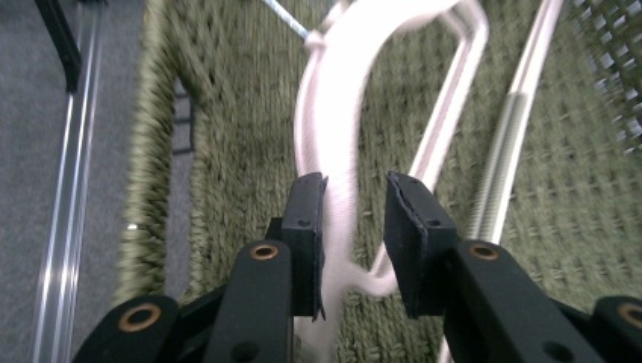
**Question:** Checking: how far is the surface at (624, 221) from the surface at (246, 297) in inches? Number only.
**Answer:** 9.3

**Question:** How far away does the surface at (604, 106) sit from the point where this was shot in inches? Number only.
**Answer:** 8.5

**Question:** In this picture, how far from the camera is the surface at (246, 297) in inches? Number only.
**Answer:** 2.3

**Question:** Give an estimate of the distance between the surface at (482, 235) and the surface at (147, 182). Give it in inches. Number only.
**Answer:** 6.9

